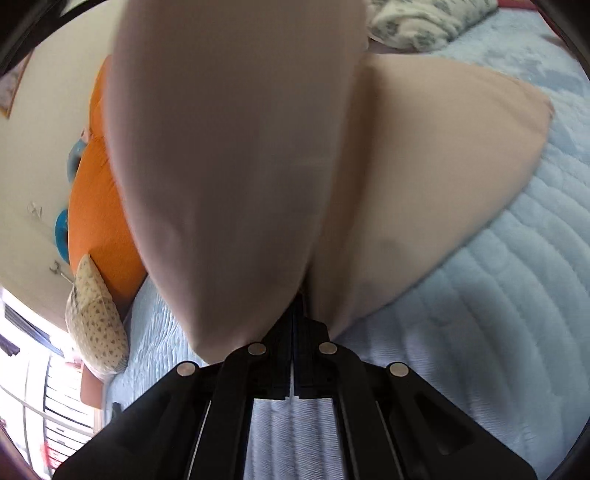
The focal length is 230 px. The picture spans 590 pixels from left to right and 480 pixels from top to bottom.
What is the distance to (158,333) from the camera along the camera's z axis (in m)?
0.400

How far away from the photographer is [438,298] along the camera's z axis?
0.103 m

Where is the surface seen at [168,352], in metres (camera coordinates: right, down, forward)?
(-0.221, 0.180, 0.329)

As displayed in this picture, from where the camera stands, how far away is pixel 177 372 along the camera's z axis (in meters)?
0.062

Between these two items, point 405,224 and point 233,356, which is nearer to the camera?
point 233,356

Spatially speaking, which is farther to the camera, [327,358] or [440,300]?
[440,300]

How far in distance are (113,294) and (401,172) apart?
0.899m

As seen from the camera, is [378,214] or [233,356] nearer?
[233,356]

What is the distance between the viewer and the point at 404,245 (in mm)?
119

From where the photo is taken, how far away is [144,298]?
0.597 meters

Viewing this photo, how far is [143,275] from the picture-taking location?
66.1 centimetres

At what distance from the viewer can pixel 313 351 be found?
0.080 m

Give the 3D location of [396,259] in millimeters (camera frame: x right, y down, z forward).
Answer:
(57, 5, 121)

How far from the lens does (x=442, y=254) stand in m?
0.111

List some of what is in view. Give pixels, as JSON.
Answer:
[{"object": "bed", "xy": [498, 314]}, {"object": "small speckled pillow", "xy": [96, 318]}]

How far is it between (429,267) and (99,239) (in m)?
0.782

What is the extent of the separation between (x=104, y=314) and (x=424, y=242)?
2.623ft

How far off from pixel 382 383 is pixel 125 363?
729mm
